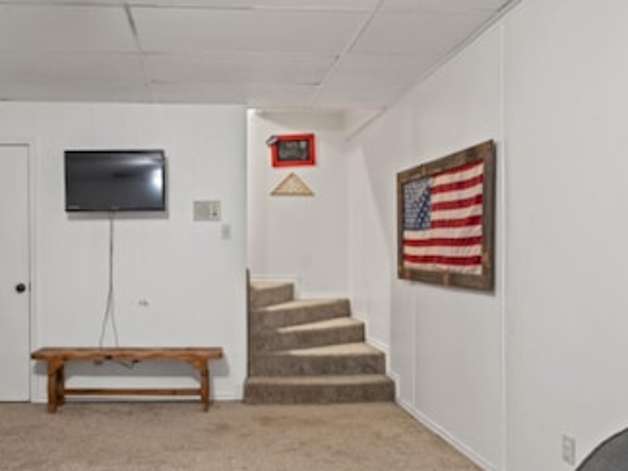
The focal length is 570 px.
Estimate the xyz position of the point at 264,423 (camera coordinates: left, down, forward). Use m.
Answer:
(0.36, 1.31, 3.91)

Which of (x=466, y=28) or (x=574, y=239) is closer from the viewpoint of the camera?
(x=574, y=239)

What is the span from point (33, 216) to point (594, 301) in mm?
3818

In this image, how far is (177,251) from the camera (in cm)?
449

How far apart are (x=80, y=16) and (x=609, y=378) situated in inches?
112

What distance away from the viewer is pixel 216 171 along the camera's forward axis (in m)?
4.54

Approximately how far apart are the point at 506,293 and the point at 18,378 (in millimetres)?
3590

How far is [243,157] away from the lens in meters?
4.60

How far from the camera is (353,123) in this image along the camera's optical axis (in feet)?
19.0

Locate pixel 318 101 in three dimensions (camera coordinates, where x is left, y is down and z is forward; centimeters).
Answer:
(-1, -106, 467)

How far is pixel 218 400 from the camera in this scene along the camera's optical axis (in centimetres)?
446

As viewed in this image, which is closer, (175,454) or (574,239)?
(574,239)

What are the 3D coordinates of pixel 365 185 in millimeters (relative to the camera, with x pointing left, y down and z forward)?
(-441, -463, 5483)

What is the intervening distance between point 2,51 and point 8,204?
144 cm

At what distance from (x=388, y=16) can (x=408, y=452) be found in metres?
2.42

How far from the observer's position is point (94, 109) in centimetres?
438

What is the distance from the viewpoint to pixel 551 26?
2.67 m

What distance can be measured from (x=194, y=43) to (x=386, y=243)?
2406mm

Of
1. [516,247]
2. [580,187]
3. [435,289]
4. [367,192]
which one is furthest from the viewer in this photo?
[367,192]

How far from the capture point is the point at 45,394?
4215 mm

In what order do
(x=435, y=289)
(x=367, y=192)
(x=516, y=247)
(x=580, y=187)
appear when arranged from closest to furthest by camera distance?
(x=580, y=187), (x=516, y=247), (x=435, y=289), (x=367, y=192)

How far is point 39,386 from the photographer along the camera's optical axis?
4.21 meters

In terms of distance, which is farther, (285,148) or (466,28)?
(285,148)
